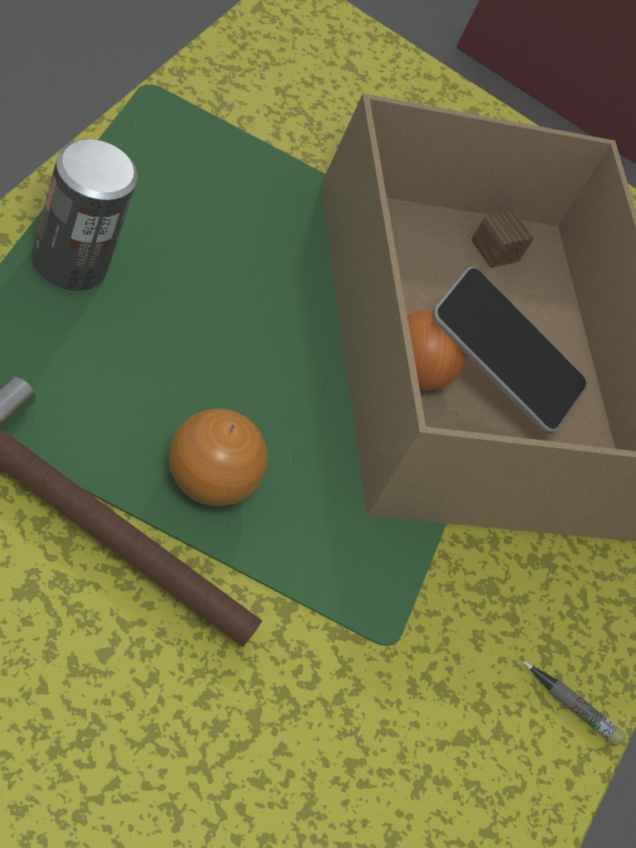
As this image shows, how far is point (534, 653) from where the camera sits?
1.253m

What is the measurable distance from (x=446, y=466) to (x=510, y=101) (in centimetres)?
189.4

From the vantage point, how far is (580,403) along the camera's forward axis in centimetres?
143.1

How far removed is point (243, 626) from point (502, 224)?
534mm

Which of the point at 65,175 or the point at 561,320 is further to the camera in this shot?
the point at 561,320

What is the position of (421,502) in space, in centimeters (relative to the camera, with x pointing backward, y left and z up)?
(-126.9, -8.5, -6.4)

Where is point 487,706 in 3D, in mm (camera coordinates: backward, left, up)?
(-1208, -132, -221)

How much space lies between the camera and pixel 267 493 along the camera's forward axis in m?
1.258

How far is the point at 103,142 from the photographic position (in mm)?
1259

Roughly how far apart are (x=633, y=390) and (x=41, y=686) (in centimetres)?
60.3

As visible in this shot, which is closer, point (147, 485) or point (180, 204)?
point (147, 485)

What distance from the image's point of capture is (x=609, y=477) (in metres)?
1.267

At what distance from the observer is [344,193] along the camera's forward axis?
4.674ft

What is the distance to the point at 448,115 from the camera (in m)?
1.432

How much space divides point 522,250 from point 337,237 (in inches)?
7.62

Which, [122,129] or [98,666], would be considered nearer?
[98,666]

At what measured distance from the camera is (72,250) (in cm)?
127.2
